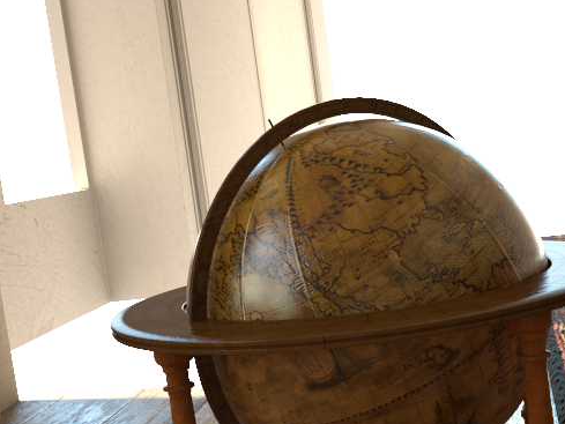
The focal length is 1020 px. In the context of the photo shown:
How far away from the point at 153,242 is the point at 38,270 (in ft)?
5.01

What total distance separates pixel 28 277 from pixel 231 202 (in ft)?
21.6

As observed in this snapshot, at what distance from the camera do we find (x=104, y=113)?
10061 mm

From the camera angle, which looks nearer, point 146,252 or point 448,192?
point 448,192

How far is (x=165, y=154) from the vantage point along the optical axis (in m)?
9.97

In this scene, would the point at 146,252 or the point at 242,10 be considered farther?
the point at 242,10

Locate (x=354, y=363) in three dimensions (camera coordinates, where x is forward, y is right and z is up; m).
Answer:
(2.14, 0.15, -0.32)

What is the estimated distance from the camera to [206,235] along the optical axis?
2317 mm

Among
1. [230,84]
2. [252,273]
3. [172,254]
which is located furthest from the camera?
[230,84]

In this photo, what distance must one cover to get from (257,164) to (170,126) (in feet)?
25.1

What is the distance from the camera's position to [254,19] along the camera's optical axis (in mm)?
17645

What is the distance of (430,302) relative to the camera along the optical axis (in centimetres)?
214

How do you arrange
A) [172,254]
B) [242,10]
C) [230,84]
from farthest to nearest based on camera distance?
[242,10]
[230,84]
[172,254]

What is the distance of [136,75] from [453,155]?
25.9ft

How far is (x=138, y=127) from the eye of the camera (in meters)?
10.0

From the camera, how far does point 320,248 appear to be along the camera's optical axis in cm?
217

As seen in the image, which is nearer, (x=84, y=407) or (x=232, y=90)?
(x=84, y=407)

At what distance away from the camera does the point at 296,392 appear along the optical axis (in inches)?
86.6

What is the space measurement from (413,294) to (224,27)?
10.1m

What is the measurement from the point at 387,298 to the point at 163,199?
8.02 meters

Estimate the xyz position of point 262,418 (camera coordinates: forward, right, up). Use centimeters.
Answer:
(230, -4, -47)

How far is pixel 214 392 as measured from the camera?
232cm

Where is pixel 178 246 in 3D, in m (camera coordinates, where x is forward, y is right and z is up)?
(10.04, -1.01, -0.34)
